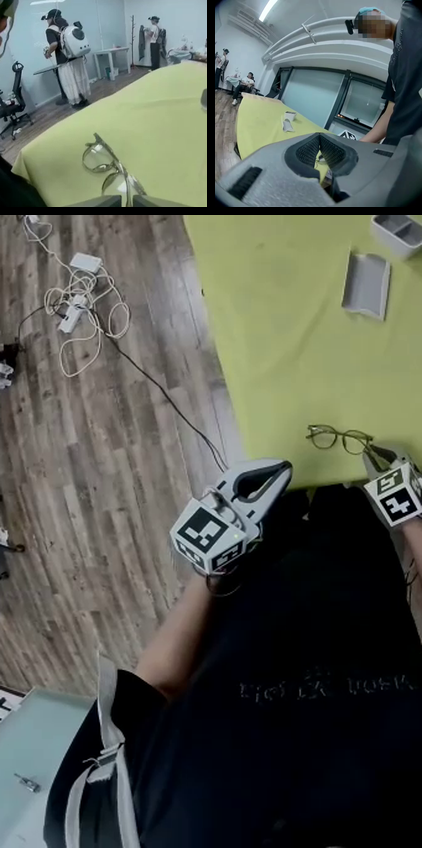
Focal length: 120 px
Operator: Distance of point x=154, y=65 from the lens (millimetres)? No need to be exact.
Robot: about 3454 millimeters
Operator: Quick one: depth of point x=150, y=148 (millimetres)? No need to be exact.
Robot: about 176 millimeters
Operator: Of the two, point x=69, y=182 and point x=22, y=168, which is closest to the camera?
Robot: point x=69, y=182
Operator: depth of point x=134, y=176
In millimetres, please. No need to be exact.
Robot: about 137 millimeters
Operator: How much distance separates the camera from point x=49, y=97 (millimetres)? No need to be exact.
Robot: about 2619 millimeters
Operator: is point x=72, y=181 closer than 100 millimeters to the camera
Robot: no
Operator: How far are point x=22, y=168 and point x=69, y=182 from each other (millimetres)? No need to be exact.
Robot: about 148 millimeters
